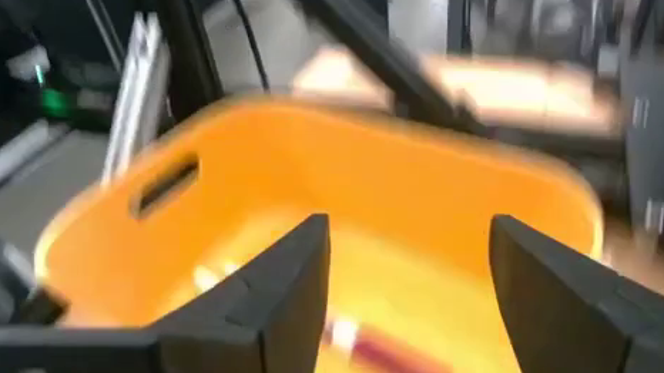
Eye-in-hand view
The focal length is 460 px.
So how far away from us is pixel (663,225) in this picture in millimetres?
Depth: 227 millimeters.
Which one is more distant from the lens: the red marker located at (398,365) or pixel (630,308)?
The red marker located at (398,365) is the farther one.
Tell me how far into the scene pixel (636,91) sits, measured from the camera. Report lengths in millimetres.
Close to 315 millimeters.
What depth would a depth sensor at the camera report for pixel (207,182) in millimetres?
The depth is 260 millimeters.
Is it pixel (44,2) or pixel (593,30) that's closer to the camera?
The nearer one is pixel (44,2).
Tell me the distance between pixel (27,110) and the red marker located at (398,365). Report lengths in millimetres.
They're about 433 millimeters apart.
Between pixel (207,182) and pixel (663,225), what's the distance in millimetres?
Roughly 242 millimeters.
